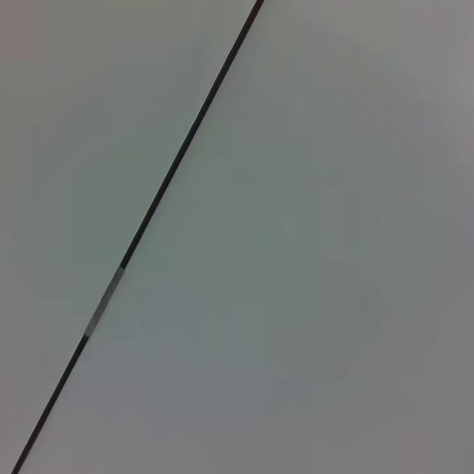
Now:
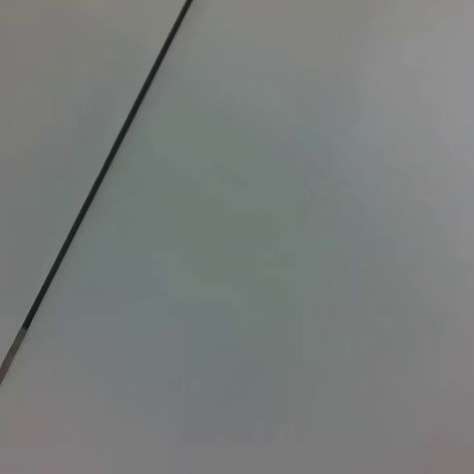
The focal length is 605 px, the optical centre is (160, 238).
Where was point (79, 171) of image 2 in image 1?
[178, 111]
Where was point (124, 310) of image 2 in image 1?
[221, 253]
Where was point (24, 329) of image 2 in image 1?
[122, 268]
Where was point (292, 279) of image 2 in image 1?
[399, 228]
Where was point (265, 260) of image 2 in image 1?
[370, 207]
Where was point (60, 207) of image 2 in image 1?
[159, 147]
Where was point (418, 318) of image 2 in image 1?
out of view
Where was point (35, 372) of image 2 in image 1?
[132, 311]
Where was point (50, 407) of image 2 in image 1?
[145, 345]
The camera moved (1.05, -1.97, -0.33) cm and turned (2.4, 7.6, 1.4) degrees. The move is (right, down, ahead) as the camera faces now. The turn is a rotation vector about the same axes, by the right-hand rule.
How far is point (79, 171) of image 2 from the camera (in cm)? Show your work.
In image 1: (178, 111)
Lens distortion: small
Without the rotation = (178, 111) rotated by (-2.4, -7.6, -1.4) degrees = (95, 137)
Disparity in y = 137 - 171 = -34 px
Pixels from centre = 137 - 238 = -101 px
Depth = (focal length · move down - pixels from centre · move ahead) / disparity = (605 · (-1.97) - (-101) · (-0.33)) / (-34) = (-1191.85 - 33.33) / (-34) = -1225.18 / (-34) = 36.0 cm
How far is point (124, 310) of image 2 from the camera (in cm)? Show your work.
In image 1: (221, 253)
Lens distortion: small
Without the rotation = (221, 253) rotated by (-2.4, -7.6, -1.4) degrees = (141, 278)
Disparity in y = 278 - 310 = -32 px
Pixels from centre = 278 - 238 = 40 px
Depth = (focal length · move down - pixels from centre · move ahead) / disparity = (605 · (-1.97) - 40 · (-0.33)) / (-32) = (-1191.85 - (-13.2)) / (-32) = -1178.65 / (-32) = 36.8 cm
